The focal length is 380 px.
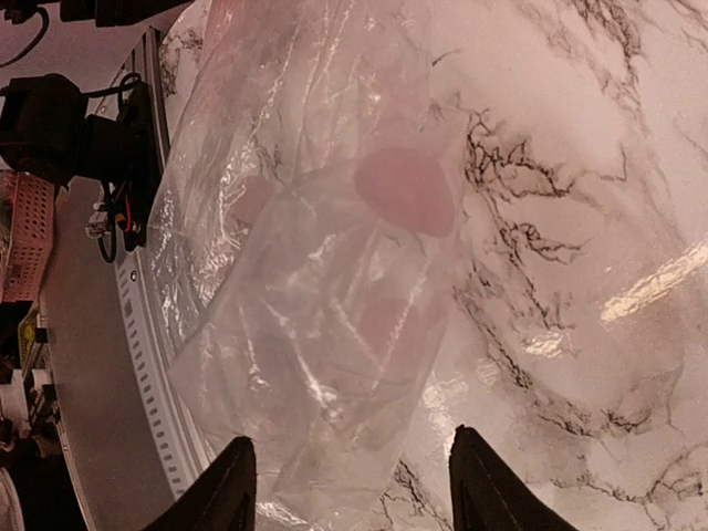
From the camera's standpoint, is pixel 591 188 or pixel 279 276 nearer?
pixel 591 188

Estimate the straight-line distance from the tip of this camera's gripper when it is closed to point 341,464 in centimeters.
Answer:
9.9

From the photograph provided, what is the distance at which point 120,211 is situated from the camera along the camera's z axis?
0.330 meters

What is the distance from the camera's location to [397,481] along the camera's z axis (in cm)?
17.0

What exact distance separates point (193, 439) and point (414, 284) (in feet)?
0.720

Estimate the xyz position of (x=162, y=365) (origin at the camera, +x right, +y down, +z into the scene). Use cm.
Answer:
(-15.5, 8.7, 29.1)

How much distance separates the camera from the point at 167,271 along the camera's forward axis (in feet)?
0.964

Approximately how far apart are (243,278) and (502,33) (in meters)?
0.197

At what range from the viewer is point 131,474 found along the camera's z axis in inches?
13.00

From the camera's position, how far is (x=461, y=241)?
16.4 centimetres

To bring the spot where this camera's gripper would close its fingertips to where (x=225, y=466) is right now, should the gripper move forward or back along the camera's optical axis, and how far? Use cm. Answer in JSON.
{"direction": "back", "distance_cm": 2.1}

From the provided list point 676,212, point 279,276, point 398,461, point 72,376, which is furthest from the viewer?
point 72,376

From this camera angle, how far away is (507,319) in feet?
0.493

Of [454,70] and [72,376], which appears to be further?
[72,376]

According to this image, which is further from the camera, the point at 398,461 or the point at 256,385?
the point at 256,385

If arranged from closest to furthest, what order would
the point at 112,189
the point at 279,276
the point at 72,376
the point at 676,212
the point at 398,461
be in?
the point at 676,212 → the point at 398,461 → the point at 279,276 → the point at 112,189 → the point at 72,376

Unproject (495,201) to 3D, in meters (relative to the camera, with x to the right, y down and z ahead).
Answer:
(0.065, -0.027, 0.157)

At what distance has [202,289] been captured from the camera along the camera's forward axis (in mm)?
260

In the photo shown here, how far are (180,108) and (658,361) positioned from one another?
0.390m

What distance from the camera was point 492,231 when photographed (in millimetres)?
157

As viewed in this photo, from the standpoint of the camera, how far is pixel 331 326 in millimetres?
184

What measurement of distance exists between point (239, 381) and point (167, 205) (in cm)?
17.2

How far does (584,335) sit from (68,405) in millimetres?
667

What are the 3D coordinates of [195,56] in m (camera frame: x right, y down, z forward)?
(-0.145, -0.200, 0.315)

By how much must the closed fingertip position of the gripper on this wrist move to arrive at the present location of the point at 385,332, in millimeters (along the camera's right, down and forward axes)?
(17, -20, 79)

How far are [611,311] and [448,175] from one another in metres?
0.094

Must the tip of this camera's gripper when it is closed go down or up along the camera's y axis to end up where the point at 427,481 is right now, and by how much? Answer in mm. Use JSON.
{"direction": "down", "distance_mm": 54}
